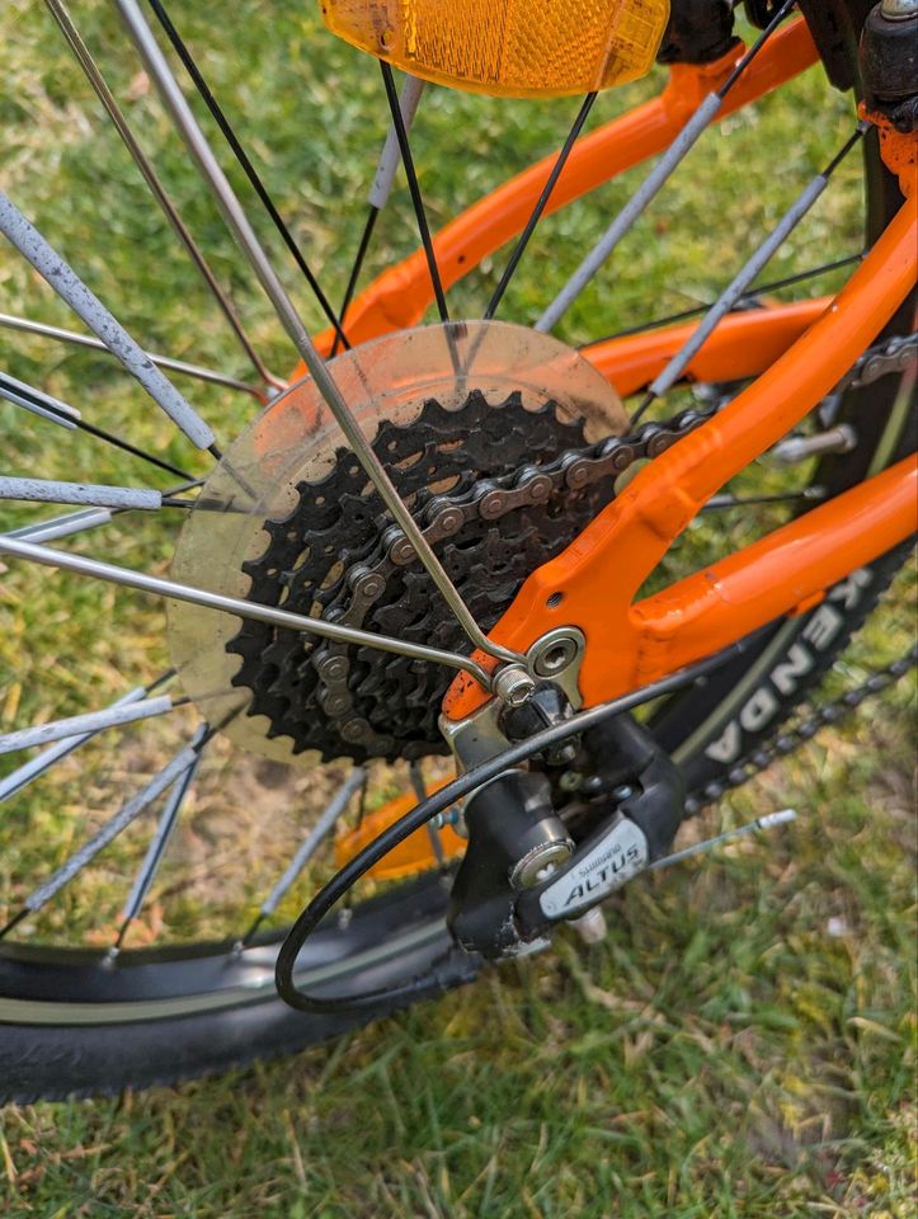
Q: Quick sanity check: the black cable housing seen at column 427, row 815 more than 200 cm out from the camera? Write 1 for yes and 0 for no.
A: 0
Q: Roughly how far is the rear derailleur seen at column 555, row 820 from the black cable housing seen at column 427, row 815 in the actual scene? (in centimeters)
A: roughly 4.8 cm
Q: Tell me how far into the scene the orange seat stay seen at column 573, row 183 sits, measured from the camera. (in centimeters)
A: roughly 72.4 cm
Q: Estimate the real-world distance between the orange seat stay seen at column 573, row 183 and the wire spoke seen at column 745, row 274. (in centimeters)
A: roughly 10.3 cm
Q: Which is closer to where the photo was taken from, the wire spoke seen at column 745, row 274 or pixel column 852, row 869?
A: the wire spoke seen at column 745, row 274
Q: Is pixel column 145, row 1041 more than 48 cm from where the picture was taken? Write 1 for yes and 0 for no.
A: 1
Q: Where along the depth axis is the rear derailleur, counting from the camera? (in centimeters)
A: roughly 64.0 cm
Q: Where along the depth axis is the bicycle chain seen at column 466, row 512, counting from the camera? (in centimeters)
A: roughly 61.2 cm
